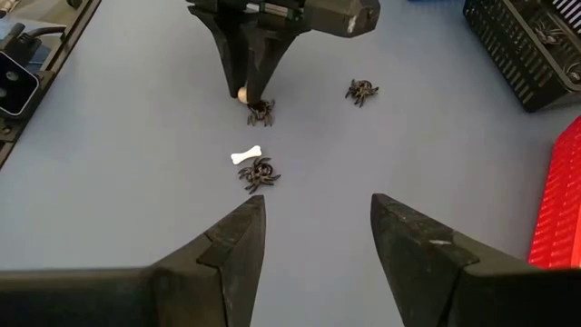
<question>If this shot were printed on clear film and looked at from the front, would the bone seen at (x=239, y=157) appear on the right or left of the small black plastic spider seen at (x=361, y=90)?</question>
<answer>left</answer>
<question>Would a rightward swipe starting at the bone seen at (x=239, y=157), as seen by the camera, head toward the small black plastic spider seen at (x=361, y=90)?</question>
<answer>yes</answer>
